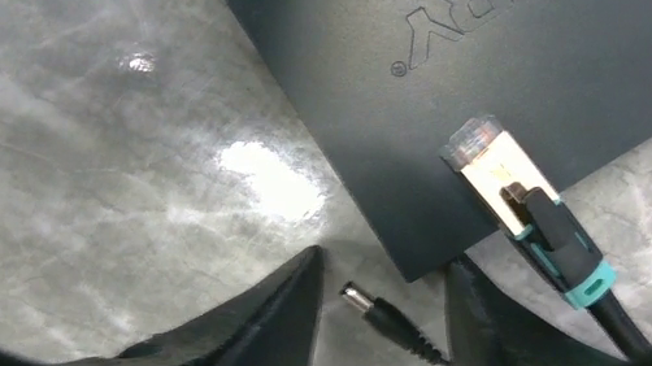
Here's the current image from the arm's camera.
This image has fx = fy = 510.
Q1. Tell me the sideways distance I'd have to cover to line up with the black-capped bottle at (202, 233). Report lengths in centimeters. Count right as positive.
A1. Not in the image

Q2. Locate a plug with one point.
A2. (368, 309)

